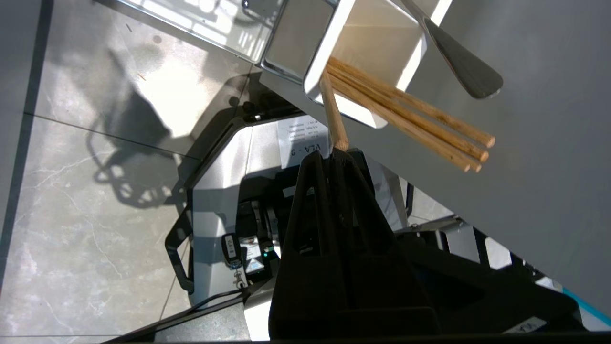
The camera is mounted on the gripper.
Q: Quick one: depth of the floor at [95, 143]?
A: approximately 72.1 cm
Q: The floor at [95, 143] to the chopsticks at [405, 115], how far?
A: approximately 75.9 cm
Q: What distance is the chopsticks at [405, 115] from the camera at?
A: approximately 20.3 cm
